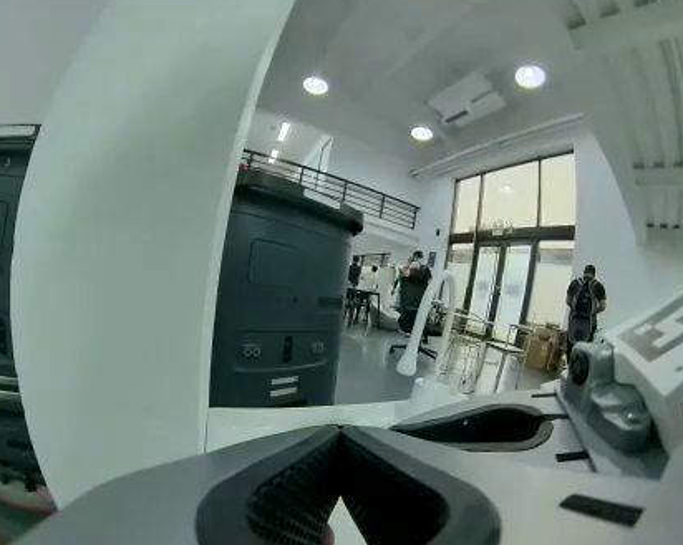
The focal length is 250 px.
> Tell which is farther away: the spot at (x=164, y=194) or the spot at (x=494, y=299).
The spot at (x=494, y=299) is the farther one.
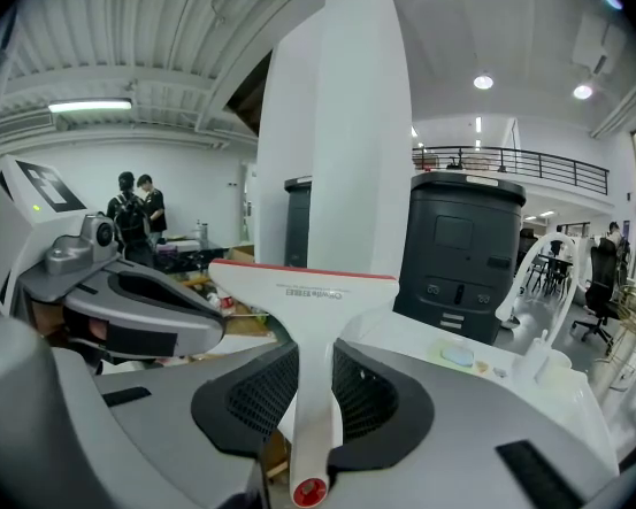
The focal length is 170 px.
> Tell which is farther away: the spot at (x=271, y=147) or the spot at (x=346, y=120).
The spot at (x=271, y=147) is the farther one.
